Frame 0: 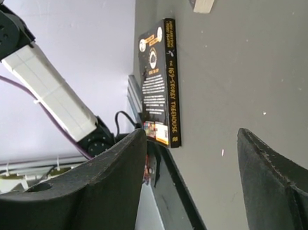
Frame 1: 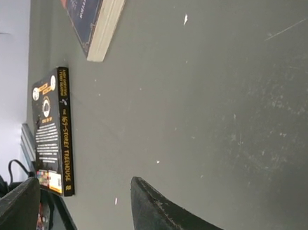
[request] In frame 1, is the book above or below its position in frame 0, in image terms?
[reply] Below.
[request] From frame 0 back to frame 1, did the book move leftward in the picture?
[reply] Yes.
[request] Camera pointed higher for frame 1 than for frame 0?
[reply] Yes.
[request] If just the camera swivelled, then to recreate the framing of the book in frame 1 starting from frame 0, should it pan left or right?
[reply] Right.
